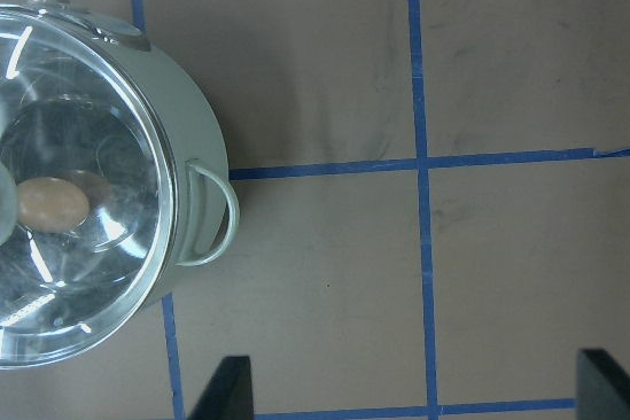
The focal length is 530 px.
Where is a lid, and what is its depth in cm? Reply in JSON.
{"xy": [85, 170], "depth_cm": 43.9}
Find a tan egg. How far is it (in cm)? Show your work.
Position in the image: (52, 204)
Edges: (53, 178), (53, 232)
Size in pixels = 232 - 178 = 54 px
Actual size ≈ 4.3 cm
Distance = focal length × actual size / size in pixels = 530 × 4.3 / 54 = 42.2 cm
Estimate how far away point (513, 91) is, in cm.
46.6
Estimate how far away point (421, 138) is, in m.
0.472
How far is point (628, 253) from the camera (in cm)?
48.1
